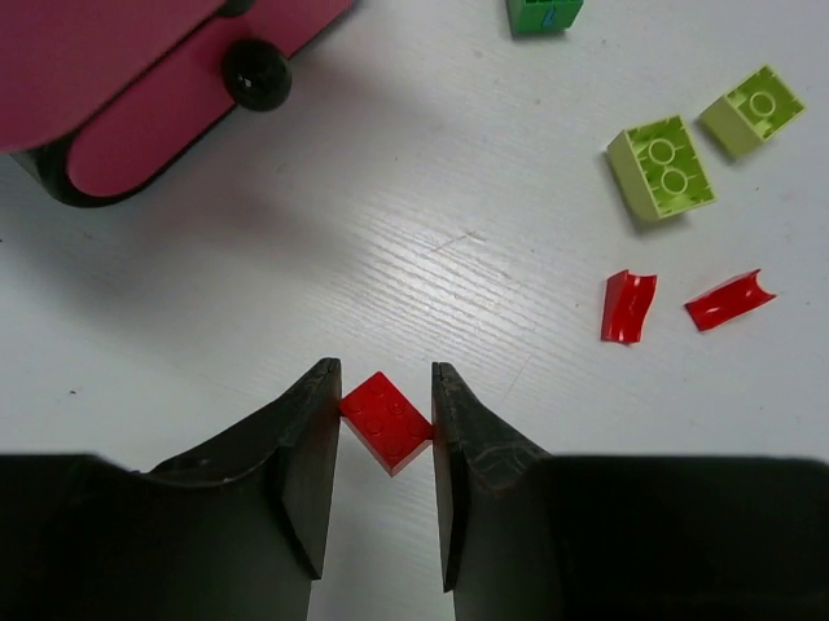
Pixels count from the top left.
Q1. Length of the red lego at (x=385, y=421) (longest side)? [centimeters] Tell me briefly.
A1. 2.4 centimeters, roughly.

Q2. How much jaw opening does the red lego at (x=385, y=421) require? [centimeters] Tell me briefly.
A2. Probably around 1.7 centimeters.

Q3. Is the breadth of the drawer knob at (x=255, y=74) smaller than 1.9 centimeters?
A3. no

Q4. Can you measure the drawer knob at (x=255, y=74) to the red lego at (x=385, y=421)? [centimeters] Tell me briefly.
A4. It's about 16.8 centimeters.

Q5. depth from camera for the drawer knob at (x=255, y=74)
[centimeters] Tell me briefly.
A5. Roughly 22.0 centimeters from the viewpoint.

